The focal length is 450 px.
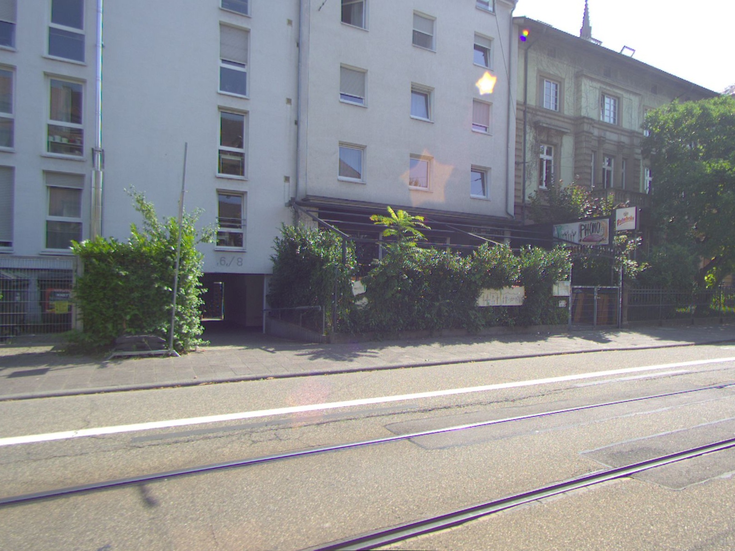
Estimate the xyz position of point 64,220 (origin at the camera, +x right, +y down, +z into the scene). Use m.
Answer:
(-8.89, -1.55, 13.71)

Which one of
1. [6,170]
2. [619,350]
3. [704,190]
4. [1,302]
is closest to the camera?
[1,302]

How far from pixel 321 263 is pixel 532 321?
7038 mm

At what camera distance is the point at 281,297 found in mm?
14342

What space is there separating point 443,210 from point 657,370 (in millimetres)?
11783

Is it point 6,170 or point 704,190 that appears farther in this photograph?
point 704,190

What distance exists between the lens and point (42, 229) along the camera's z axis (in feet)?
44.9

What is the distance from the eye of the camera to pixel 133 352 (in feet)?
28.4

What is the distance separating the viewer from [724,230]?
55.2ft

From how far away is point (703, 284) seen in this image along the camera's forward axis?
2184 centimetres

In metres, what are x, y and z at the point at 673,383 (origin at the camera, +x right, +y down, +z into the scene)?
(4.72, 1.59, 6.74)

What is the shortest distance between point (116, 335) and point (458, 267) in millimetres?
8304

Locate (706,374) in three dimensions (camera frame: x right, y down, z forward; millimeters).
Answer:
(5827, 1637, 7498)

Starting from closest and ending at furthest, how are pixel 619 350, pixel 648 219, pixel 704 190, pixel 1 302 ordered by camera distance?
pixel 1 302, pixel 619 350, pixel 704 190, pixel 648 219

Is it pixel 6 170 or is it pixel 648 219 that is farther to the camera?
pixel 648 219

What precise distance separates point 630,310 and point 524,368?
44.3 feet

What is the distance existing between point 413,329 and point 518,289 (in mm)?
3907

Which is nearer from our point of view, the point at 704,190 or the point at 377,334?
the point at 377,334

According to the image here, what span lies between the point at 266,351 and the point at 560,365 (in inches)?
233

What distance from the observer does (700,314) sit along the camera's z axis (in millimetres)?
18228

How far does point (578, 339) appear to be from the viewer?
1239 cm

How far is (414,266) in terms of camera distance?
36.5 feet

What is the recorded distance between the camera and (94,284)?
8.82m
